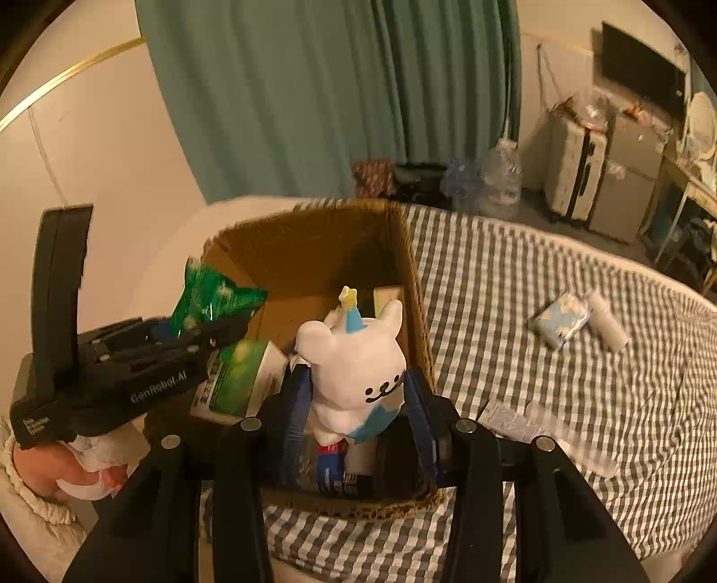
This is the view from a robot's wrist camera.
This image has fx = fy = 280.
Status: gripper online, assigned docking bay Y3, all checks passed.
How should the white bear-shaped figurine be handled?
Grip it gently around the body.
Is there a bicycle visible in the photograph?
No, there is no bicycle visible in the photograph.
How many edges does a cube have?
A cube has twelve edges.
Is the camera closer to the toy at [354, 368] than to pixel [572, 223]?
Yes
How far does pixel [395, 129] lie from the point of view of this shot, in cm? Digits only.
164.1
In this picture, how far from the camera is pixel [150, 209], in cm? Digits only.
45.3
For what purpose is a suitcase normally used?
Carrying belongings while travelling.
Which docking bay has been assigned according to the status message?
The assigned docking bay is Y3.
